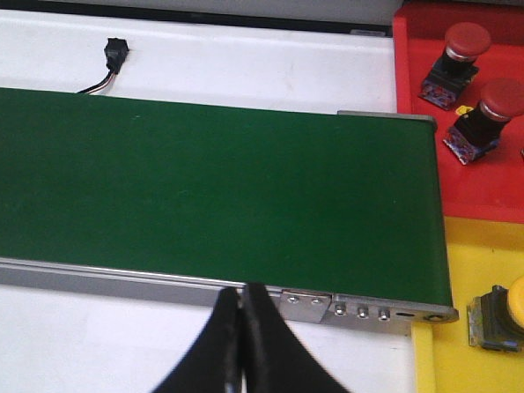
### which way should the gripper go, right or left, to give the yellow tray at column 468, row 383 more room?
left

### Which sideways direction is toward the red button at column 468, row 39 for the gripper, left or right?
right

### right or left: to end up in the horizontal centre of the frame, which way does the red tray at column 485, row 189 move?
left

### Right or left? Which way must the smooth yellow plastic button at column 517, row 290 be moved for it to appear horizontally centred in the photo?
left

### When the yellow tray at column 468, row 383 is moved to the smooth yellow plastic button at column 517, row 290, is the motion up or down in the image?
up

### On the screen, which way vertically is the red tray at column 485, row 189 from the smooth yellow plastic button at column 517, row 290? Up or down?
up

